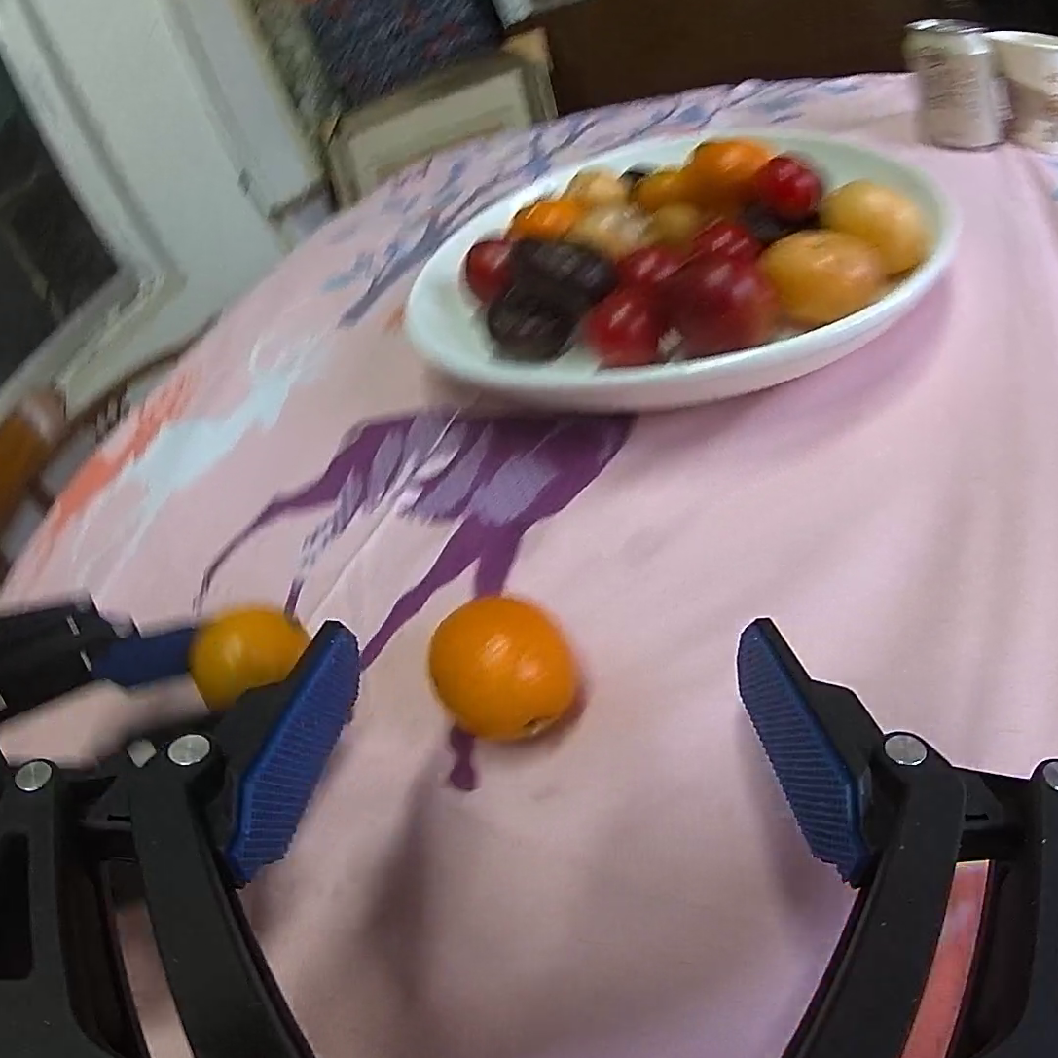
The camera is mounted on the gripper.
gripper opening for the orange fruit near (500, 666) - 3.3 centimeters.
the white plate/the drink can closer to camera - The white plate.
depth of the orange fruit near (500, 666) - 13.2 centimeters.
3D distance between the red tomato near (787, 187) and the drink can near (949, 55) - 23.0 centimeters.
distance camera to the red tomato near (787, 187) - 21.4 centimeters.
